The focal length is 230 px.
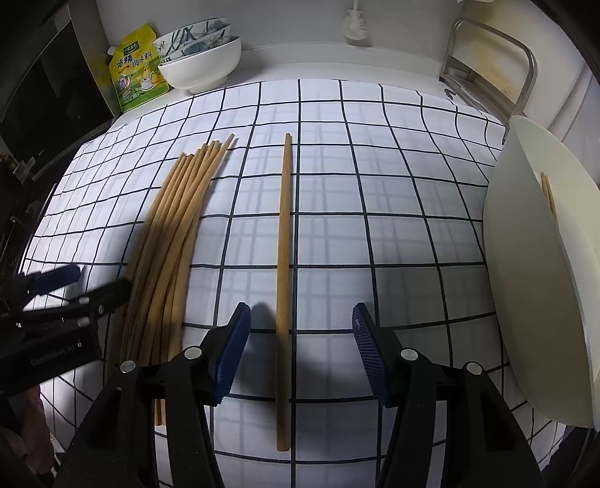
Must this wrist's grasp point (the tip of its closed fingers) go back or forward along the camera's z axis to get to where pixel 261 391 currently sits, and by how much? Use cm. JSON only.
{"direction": "back", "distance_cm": 2.0}

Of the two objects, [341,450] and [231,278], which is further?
[231,278]

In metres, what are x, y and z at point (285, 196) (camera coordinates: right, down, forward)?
(-0.011, -0.043, 0.163)

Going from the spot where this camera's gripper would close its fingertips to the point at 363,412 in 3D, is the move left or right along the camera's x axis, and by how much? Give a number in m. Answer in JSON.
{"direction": "right", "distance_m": 0.033}

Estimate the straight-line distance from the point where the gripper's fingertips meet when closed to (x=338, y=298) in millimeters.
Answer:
24

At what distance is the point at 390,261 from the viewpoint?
0.139m

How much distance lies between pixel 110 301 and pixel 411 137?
0.293m

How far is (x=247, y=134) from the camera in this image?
203 millimetres

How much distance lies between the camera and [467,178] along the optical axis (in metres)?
0.170

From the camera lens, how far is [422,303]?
0.126 meters

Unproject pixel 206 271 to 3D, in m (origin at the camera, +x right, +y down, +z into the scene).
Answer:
(-0.061, 0.010, 0.142)

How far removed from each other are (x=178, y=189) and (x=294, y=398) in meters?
0.179

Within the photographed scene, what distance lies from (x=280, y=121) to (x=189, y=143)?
100 mm

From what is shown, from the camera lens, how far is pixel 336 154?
18.4 cm

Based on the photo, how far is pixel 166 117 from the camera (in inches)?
9.07

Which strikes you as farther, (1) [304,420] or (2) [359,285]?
(2) [359,285]

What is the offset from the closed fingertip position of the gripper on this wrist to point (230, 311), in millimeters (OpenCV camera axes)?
(-43, -4, 1)

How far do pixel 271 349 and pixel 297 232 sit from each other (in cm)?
7.5

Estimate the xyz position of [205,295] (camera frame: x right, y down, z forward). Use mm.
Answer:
(-60, 25, 134)

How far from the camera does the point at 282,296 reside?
131mm

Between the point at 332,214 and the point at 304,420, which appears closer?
the point at 304,420

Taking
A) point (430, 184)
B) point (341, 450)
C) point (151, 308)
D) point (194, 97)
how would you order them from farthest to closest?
point (194, 97) → point (430, 184) → point (151, 308) → point (341, 450)

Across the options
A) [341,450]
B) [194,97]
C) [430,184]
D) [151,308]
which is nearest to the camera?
[341,450]

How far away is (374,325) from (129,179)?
26.6cm

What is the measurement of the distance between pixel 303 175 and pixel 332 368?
13.9cm

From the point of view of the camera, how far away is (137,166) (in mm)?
200

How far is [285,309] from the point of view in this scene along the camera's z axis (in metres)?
0.128
